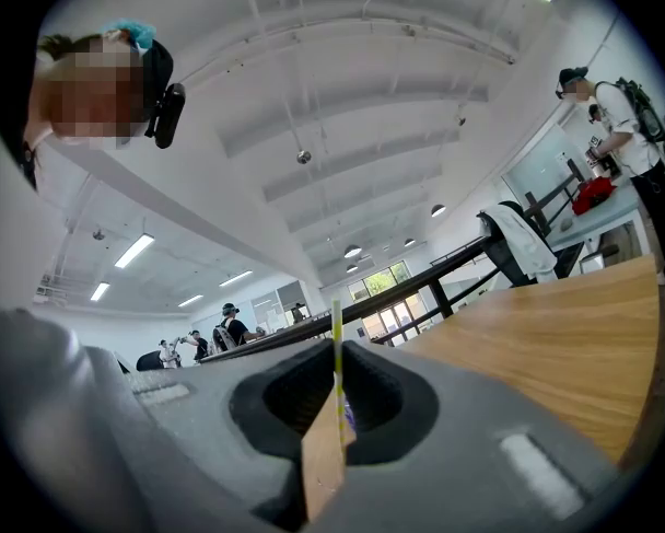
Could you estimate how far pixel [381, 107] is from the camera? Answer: The camera sees pixel [381, 107] at a depth of 2.21 metres.
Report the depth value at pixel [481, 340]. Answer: Pixel [481, 340] has a depth from the camera of 0.39 metres.
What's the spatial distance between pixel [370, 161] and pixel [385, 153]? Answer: Measured in 3D, the distance from pixel [370, 161] to pixel [385, 153] is 0.47 metres.
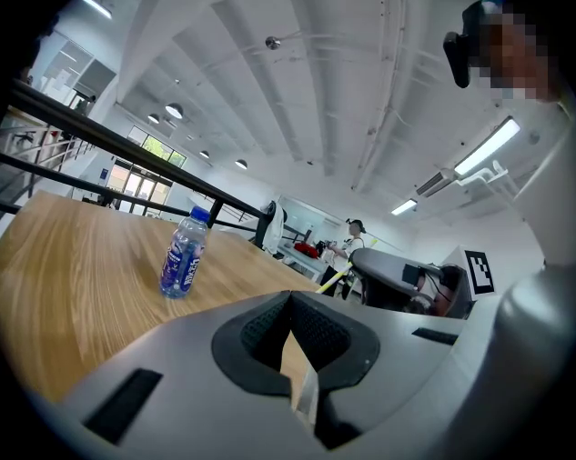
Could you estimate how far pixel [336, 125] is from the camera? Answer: The camera sees pixel [336, 125] at a depth of 2.74 metres.
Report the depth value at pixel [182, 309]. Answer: Pixel [182, 309] has a depth from the camera of 0.23 metres.
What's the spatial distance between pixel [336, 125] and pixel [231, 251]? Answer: Measured in 3D, the distance from pixel [336, 125] to pixel [231, 251] is 3.65 metres.
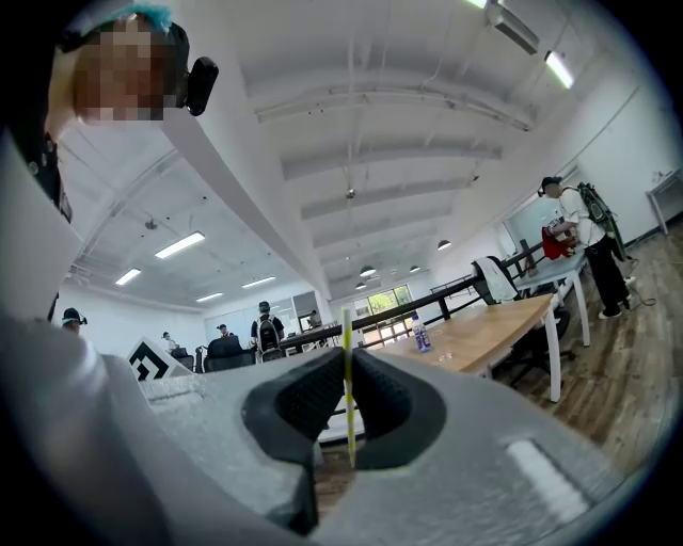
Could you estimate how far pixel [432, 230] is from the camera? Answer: The camera sees pixel [432, 230] at a depth of 6.28 metres.
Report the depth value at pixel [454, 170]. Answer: Pixel [454, 170] has a depth from the camera of 3.63 metres.
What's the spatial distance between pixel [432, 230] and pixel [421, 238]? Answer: Measured in 3D, the distance from pixel [432, 230] to pixel [421, 238] is 0.68 metres.
